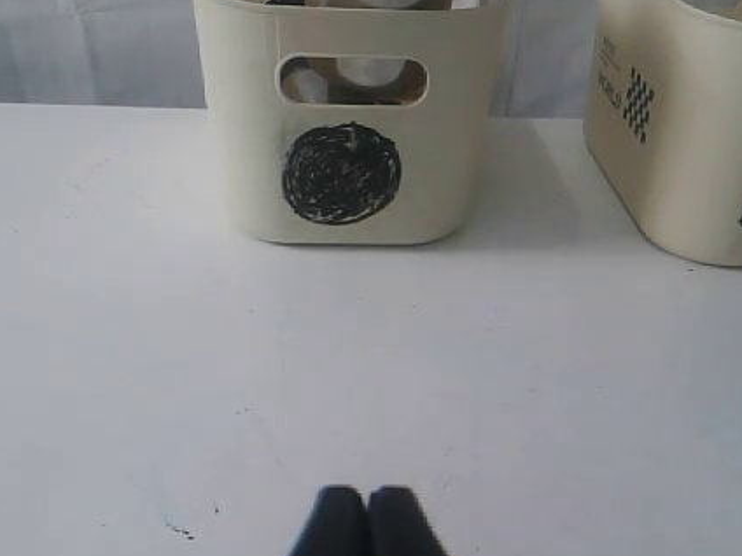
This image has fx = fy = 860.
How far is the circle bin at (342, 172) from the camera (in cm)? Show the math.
Physical span ≈ 15.7 cm
Opposite edges: (207, 91), (492, 91)
Span in pixels = 492 - 207 = 285 px
Distance from the camera = focal length × physical span / span in pixels = 860 × 15.7 / 285 = 47.4 cm
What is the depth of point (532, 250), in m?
0.527
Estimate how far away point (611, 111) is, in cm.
58.5
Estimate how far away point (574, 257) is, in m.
0.523
